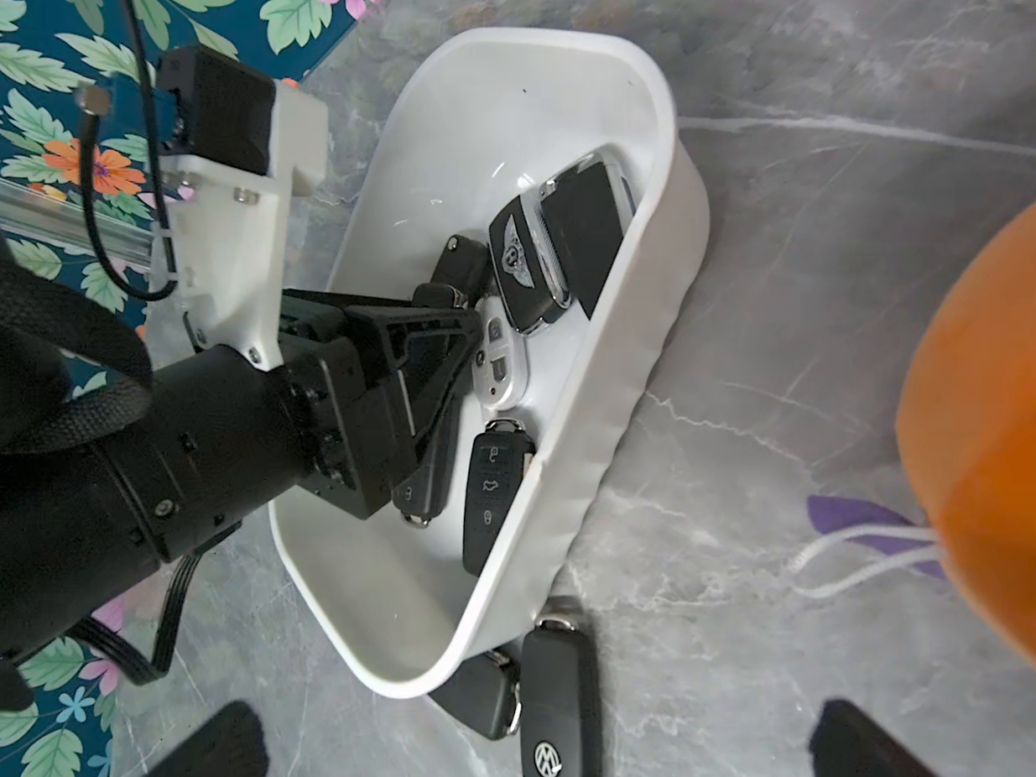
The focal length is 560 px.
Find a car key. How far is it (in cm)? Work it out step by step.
Position in the image: (560, 729)
Opposite edges: (523, 713), (599, 713)
Span in pixels = 599 - 523 = 76 px
Actual span ≈ 3.1 cm
Depth = focal length × actual span / span in pixels = 560 × 3.1 / 76 = 22.8 cm
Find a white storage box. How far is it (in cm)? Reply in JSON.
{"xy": [516, 100], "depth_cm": 26.4}
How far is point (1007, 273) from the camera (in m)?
0.109
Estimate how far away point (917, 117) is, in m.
0.188
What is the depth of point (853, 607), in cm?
18.1
